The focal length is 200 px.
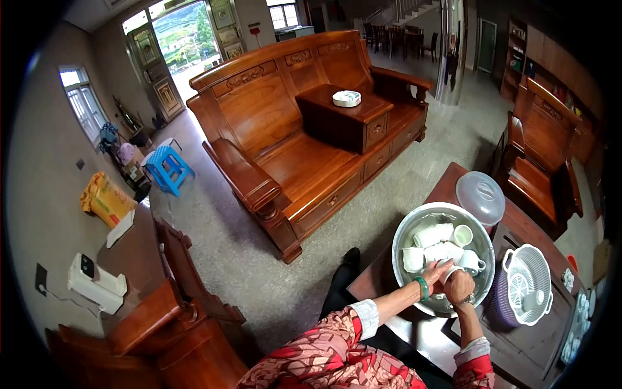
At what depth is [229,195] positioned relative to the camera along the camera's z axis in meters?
1.64

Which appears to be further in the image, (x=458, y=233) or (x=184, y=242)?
(x=184, y=242)

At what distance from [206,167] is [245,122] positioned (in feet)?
3.56

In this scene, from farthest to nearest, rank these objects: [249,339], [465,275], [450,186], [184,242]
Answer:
[184,242] → [249,339] → [450,186] → [465,275]

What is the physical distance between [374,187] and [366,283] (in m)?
1.00

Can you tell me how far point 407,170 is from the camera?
1453mm

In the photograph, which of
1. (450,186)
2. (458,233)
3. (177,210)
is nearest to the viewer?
(458,233)

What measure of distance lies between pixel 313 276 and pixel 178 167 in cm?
193.4

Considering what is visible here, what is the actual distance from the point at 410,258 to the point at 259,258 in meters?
0.97

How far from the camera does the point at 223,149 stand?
44.83 inches

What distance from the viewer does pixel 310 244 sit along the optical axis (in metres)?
1.19

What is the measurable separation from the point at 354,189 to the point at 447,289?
35.83 inches

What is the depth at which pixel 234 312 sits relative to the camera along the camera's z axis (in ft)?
2.98

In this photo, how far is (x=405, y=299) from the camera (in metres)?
0.36

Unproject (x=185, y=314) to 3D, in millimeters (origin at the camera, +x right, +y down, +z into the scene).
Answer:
(-517, 490, 580)

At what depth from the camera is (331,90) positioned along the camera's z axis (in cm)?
116.2

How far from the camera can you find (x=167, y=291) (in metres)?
0.50

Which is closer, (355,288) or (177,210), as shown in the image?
(355,288)

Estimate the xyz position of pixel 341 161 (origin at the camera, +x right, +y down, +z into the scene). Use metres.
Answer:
(0.162, -0.183, 1.096)

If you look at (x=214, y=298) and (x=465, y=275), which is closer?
(x=465, y=275)

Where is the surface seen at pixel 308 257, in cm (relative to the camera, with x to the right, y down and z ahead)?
(-2.3, 37.7, 115.8)

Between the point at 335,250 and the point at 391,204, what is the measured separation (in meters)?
0.50

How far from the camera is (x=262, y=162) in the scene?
1.26 meters
